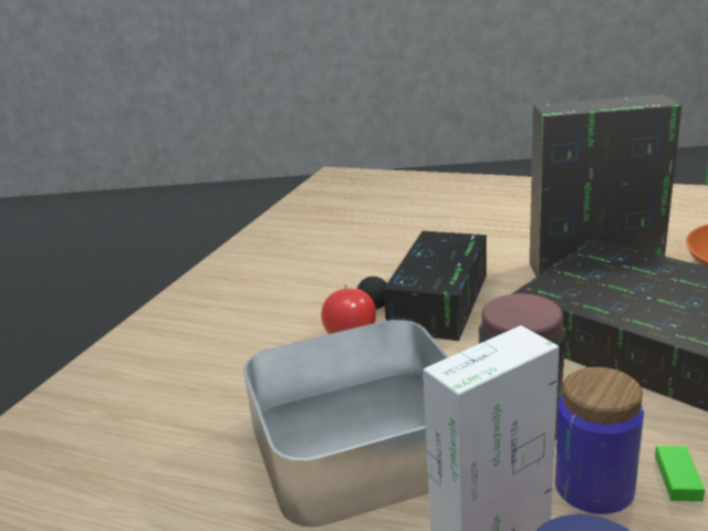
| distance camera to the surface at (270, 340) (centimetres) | 89 |
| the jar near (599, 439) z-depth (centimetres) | 56 |
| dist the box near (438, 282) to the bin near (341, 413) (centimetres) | 21 |
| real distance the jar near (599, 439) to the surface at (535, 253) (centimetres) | 44 |
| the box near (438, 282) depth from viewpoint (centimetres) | 86 |
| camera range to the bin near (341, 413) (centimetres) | 74 |
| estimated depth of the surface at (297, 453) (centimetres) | 69 |
